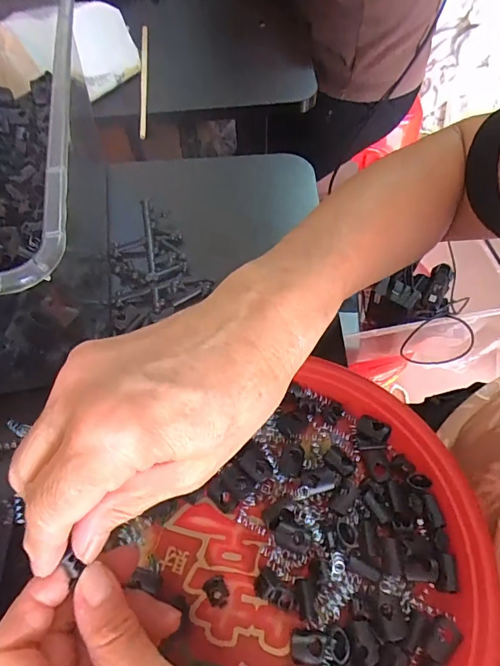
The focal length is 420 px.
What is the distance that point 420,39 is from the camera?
24.70 inches

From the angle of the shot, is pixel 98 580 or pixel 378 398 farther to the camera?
pixel 378 398

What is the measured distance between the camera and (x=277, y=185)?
0.42m

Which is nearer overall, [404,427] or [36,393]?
[404,427]

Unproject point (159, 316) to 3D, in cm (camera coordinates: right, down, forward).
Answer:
(-7.1, -1.3, 33.3)

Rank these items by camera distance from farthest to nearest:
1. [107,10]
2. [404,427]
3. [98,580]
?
1. [107,10]
2. [404,427]
3. [98,580]

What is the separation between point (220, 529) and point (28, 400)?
0.570 feet

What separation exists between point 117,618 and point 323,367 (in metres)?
0.18

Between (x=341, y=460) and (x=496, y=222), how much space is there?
181 millimetres

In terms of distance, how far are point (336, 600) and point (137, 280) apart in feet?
0.85

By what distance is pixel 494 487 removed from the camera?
0.28 m

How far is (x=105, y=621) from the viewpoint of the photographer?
0.17 m

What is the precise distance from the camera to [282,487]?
0.27m

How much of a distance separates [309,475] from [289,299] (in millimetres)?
138

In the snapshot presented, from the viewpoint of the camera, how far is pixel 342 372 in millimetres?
284

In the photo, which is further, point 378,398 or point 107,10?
point 107,10

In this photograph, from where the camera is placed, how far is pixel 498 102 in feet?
5.43

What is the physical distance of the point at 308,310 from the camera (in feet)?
0.59

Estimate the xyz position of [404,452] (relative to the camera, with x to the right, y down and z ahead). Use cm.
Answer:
(9.9, 7.6, 27.1)

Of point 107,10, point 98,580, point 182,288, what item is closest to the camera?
point 98,580

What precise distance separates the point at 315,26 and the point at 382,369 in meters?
0.57

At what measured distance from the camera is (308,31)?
565 millimetres

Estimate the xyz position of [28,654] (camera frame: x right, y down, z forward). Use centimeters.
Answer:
(-8.2, 11.9, 15.7)
